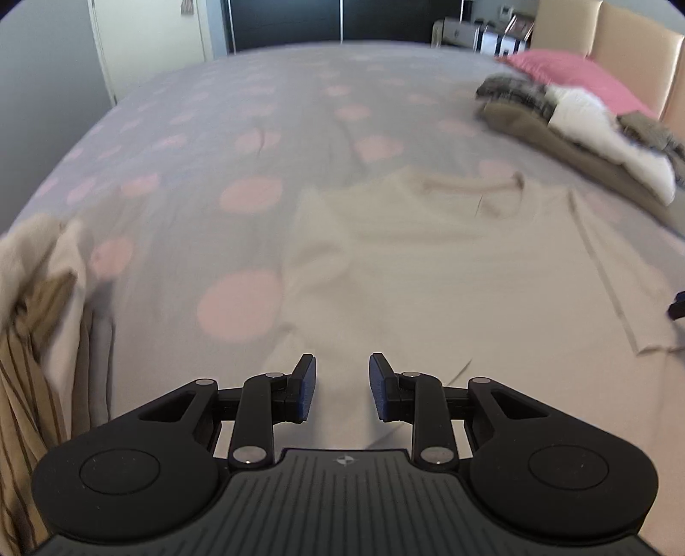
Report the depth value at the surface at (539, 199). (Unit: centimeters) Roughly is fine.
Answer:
The depth is 35 cm.
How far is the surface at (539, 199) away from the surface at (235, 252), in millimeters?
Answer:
Estimated: 368 mm.
